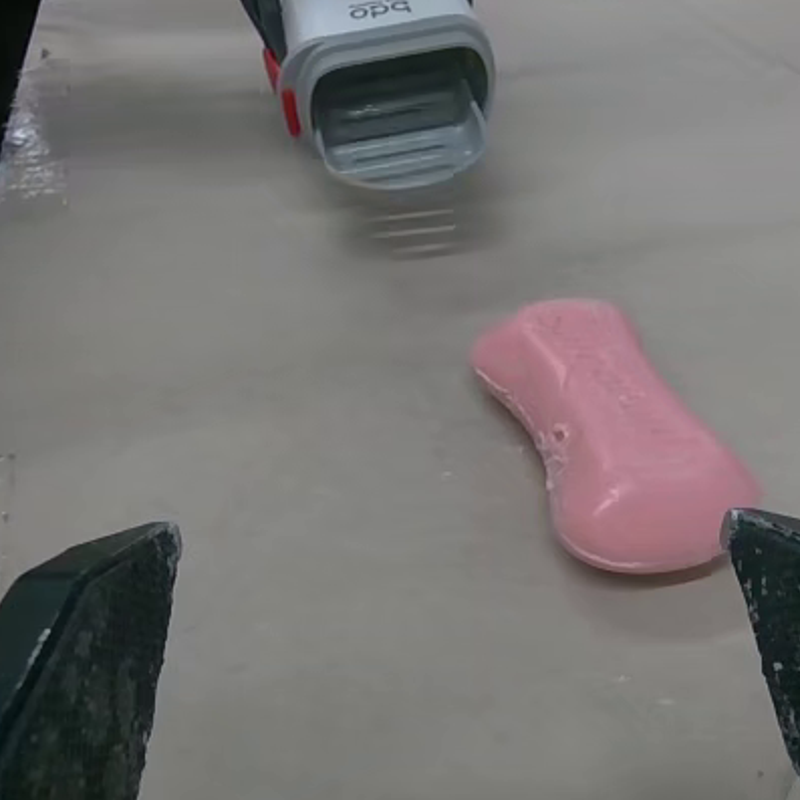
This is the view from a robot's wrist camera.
### Teleop here, how wide is the pink soap bar at pixel x=641, y=482 so I can set the jaws?
36 millimetres

### Work out how far the pink soap bar at pixel x=641, y=482 is from the camera's viewpoint.
161 millimetres

